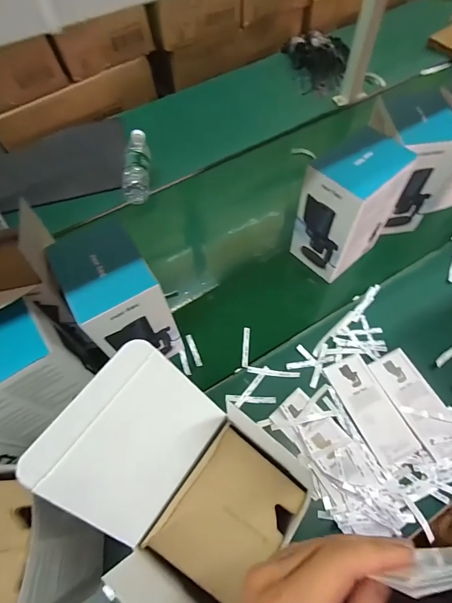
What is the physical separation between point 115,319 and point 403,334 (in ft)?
1.709

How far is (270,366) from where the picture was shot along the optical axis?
633mm

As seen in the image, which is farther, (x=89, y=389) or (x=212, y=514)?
(x=212, y=514)

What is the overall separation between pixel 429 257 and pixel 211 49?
36.93 inches

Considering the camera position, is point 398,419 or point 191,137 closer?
point 398,419

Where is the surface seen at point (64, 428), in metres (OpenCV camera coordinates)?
(-0.131, 0.103, 0.284)

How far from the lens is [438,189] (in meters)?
0.695

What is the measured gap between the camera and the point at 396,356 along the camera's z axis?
635mm

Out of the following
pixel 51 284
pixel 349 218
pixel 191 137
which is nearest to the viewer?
pixel 51 284

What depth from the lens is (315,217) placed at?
24.87 inches

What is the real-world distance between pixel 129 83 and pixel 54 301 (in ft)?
2.860

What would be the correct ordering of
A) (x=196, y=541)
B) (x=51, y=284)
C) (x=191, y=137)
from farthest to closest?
(x=191, y=137), (x=51, y=284), (x=196, y=541)

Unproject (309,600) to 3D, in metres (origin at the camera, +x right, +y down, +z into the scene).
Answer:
(0.041, 0.146, 0.167)

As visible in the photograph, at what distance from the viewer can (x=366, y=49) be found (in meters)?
0.896

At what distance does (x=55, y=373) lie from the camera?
0.465 meters

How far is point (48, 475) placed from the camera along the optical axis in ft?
0.915

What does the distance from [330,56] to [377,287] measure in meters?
0.767

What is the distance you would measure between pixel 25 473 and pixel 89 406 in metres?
0.064

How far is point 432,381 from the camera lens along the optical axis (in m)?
0.612

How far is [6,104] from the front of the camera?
96.5 cm

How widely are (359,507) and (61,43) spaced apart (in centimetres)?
120.7

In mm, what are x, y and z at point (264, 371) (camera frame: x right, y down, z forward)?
(70, 128, 630)
